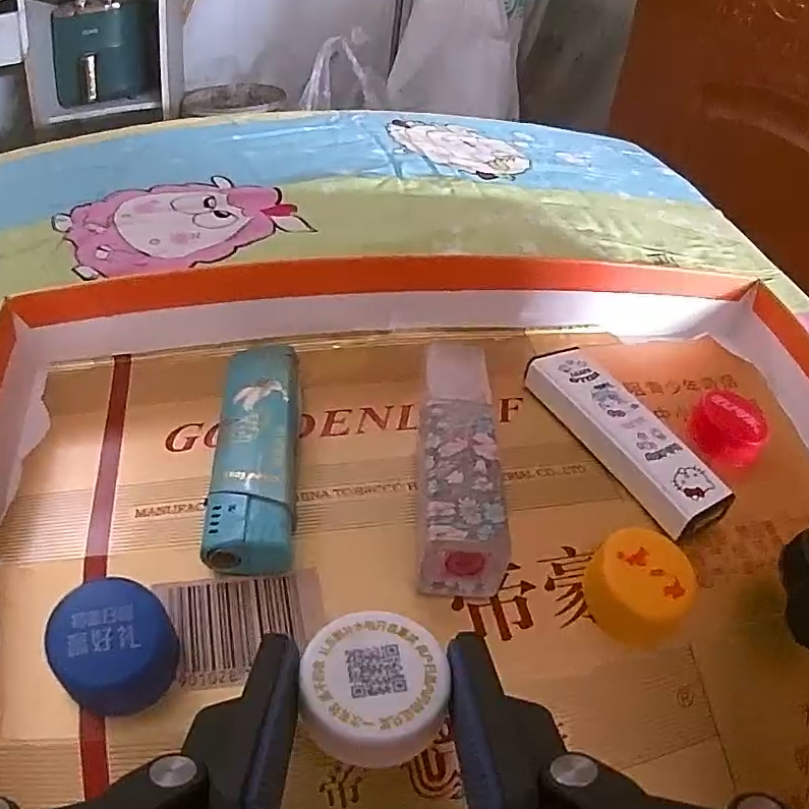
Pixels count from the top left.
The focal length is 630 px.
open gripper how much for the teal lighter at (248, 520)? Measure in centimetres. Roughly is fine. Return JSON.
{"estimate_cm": 2}
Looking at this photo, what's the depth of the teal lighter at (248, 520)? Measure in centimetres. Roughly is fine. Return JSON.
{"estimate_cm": 15}
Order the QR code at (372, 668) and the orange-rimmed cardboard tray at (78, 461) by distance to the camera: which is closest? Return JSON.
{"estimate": "QR code"}
